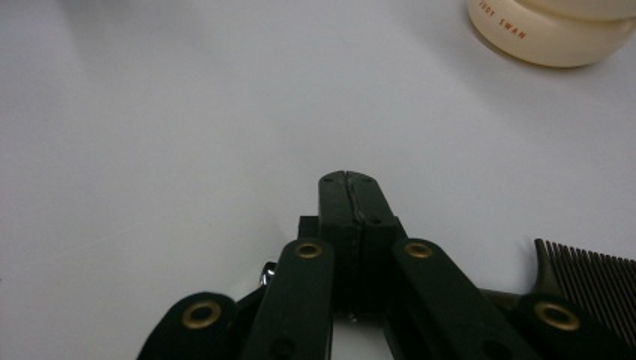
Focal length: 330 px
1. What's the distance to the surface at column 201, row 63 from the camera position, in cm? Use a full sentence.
Relative to the camera, the surface at column 201, row 63 sits at a depth of 19.5 centimeters.
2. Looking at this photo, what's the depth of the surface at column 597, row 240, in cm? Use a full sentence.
In camera coordinates, the surface at column 597, row 240 has a depth of 14.9 centimeters.
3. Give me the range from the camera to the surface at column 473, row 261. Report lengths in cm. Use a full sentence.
The surface at column 473, row 261 appears at a camera distance of 14.1 centimeters.
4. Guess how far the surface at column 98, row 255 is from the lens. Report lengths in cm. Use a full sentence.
The surface at column 98, row 255 lies at roughly 13.3 centimeters from the camera.
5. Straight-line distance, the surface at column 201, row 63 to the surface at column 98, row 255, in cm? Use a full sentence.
The surface at column 98, row 255 lies at a distance from the surface at column 201, row 63 of about 12.0 centimeters.
